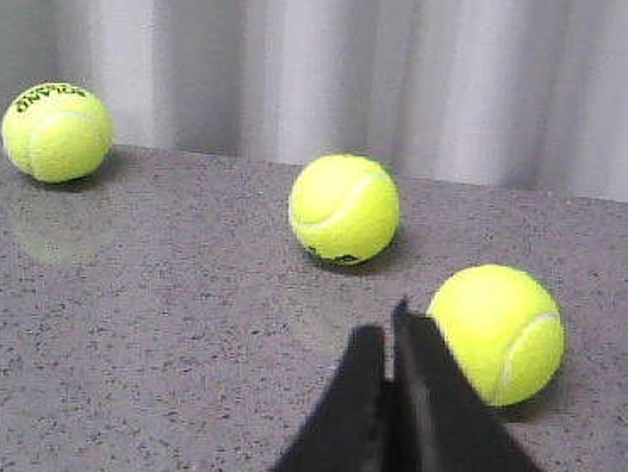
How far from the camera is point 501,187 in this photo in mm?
632

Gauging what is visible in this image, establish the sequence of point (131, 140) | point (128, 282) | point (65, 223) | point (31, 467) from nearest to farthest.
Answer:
point (31, 467) < point (128, 282) < point (65, 223) < point (131, 140)

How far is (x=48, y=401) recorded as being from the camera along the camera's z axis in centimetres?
40.4

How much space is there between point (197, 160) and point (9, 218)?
144 mm

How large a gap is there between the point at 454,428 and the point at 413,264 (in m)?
0.444

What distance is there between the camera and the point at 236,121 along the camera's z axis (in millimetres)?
680

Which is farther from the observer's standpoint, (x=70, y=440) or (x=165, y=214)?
(x=165, y=214)

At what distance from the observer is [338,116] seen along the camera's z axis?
24.92 inches

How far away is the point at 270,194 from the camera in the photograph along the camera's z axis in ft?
1.945

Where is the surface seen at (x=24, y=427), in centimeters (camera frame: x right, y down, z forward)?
(-12.6, 8.2, 39.0)

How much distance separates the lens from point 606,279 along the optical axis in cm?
52.5

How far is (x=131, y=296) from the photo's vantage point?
47.8 centimetres

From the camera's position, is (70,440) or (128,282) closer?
(70,440)

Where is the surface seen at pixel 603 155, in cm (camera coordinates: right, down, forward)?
(22.9, -6.3, 64.4)

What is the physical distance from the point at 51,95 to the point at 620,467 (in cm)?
40.6

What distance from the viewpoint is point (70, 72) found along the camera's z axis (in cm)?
67.2

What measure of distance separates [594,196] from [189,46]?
34.0cm

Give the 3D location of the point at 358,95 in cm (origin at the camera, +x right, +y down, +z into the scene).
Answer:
(3.4, -10.7, 63.5)

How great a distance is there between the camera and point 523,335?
383 millimetres

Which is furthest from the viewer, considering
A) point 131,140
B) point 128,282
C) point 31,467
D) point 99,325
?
point 131,140

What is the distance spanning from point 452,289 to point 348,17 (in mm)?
268

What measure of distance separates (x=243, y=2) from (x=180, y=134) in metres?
0.114
